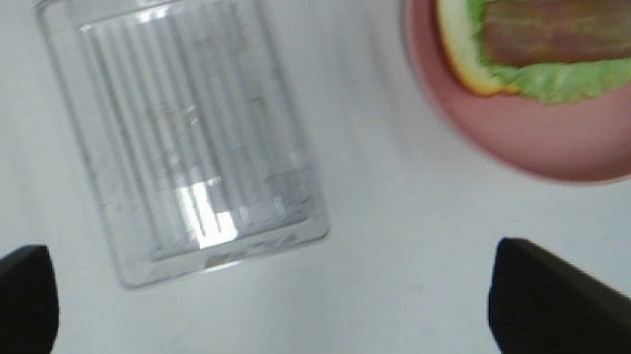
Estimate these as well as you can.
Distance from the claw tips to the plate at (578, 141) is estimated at 0.33m.
